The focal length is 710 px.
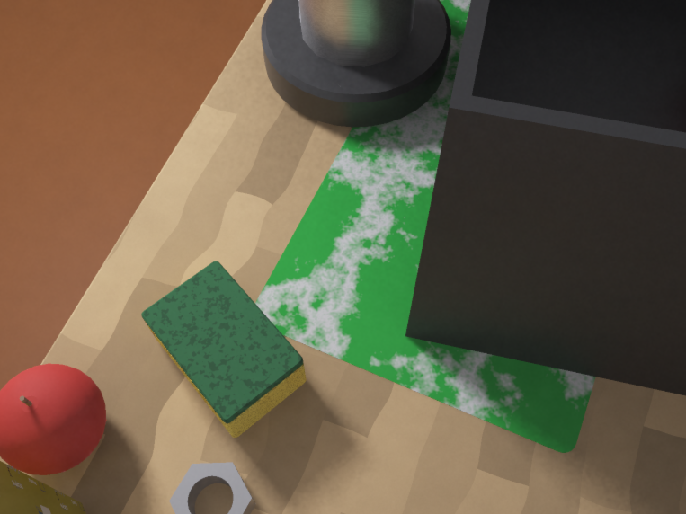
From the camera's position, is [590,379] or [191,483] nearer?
[191,483]

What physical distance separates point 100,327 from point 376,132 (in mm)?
236

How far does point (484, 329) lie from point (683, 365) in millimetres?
110

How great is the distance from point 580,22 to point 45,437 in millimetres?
490

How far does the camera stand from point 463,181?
0.29 m

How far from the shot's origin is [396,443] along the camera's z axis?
419 millimetres

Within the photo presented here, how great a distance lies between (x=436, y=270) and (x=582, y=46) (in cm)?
29.7

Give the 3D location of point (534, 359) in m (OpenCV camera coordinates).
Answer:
(0.117, 0.063, 0.436)

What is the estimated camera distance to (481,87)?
0.54m

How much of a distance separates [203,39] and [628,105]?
1044 mm

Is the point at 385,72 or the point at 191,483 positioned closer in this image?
the point at 191,483

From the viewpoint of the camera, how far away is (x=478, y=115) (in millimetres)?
257

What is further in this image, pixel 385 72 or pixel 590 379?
pixel 385 72

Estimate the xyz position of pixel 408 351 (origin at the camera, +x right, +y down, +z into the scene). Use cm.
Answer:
(4.1, 5.9, 44.6)

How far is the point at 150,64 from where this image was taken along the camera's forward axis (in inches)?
53.98

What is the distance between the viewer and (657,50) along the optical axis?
55.9cm

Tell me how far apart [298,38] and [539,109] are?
12.08 inches

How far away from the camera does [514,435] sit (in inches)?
16.58

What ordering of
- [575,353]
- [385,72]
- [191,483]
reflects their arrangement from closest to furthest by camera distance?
1. [191,483]
2. [575,353]
3. [385,72]

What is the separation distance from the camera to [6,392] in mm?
382

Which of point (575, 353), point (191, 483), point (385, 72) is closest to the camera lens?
point (191, 483)

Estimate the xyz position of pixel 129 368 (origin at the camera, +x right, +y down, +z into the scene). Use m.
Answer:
(-0.132, 0.069, 0.442)

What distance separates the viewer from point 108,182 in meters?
1.24
